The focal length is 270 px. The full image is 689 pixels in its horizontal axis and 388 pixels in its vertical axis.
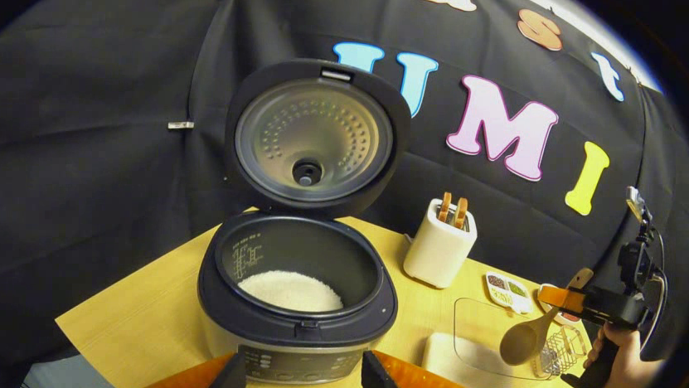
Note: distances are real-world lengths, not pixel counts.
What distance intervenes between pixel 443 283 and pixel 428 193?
0.367 metres

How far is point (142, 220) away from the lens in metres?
0.741

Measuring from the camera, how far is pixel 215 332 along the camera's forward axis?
0.193m

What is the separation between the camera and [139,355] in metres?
0.206

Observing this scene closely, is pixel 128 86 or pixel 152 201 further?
pixel 152 201

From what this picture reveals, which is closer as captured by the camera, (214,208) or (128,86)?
(128,86)

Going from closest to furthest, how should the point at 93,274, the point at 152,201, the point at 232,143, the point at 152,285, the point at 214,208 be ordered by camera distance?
the point at 232,143
the point at 152,285
the point at 93,274
the point at 152,201
the point at 214,208

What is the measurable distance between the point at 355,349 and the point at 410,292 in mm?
347

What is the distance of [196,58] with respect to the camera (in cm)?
79.2

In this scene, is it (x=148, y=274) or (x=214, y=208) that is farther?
(x=214, y=208)

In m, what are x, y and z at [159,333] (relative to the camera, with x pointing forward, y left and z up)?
(0.257, 0.259, -0.218)

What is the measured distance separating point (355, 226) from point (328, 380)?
55.6cm

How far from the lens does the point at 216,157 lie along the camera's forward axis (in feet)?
3.058

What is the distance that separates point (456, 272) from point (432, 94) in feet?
1.939

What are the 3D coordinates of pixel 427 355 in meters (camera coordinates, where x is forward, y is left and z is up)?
(0.327, -0.143, -0.274)

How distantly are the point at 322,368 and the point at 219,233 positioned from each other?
0.752ft

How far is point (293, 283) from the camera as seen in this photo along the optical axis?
1.262 ft

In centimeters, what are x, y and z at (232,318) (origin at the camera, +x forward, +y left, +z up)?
(19.3, 9.7, -12.3)

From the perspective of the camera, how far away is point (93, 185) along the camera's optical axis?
51.7 centimetres

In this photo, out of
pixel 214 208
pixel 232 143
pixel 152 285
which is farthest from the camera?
pixel 214 208

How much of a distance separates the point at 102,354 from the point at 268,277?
11.89 inches

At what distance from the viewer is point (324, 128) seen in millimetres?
331

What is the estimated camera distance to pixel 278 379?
22.1 cm
